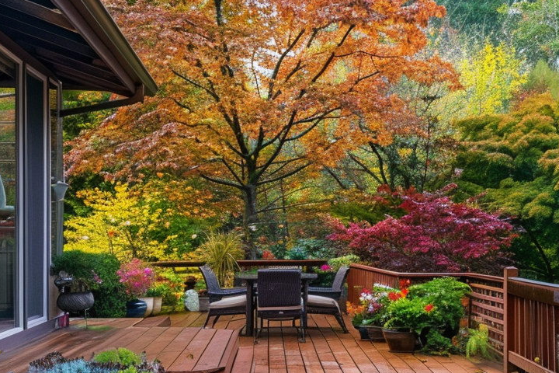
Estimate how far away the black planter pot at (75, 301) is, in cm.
514.8
